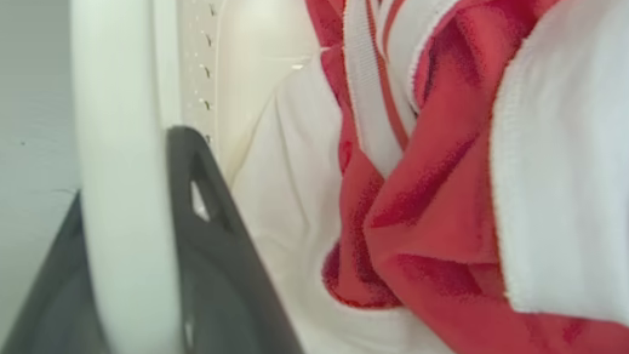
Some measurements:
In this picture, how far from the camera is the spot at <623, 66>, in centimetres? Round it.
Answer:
It's roughly 16 centimetres from the lens.
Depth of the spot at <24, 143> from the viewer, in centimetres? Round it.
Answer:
Its depth is about 22 centimetres.
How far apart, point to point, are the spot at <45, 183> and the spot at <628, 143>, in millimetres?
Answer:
roughly 185 millimetres
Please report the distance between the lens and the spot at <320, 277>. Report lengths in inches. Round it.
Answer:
Around 7 inches.
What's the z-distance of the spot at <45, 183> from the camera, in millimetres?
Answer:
Close to 218 millimetres.
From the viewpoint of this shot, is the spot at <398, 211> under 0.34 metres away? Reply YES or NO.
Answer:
YES
